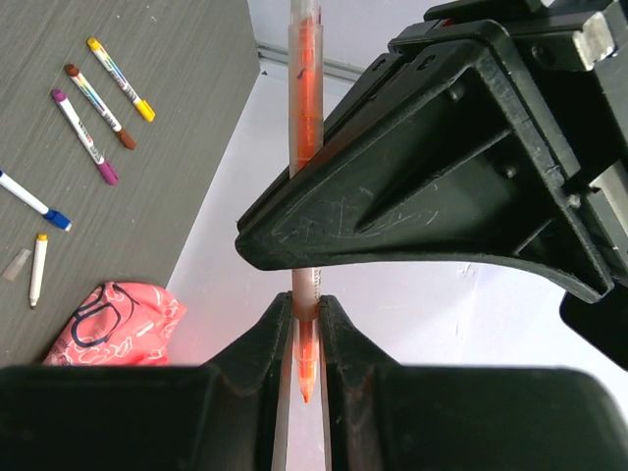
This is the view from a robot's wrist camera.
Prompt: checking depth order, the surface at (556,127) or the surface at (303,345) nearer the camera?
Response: surface at (556,127)

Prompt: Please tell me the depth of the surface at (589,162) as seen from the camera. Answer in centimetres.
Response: 10.5

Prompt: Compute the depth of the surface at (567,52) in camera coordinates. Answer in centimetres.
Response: 7.8

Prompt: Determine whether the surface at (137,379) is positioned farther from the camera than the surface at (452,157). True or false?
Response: false

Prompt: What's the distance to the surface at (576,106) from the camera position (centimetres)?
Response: 9.9

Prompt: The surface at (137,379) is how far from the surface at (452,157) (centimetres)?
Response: 9.8

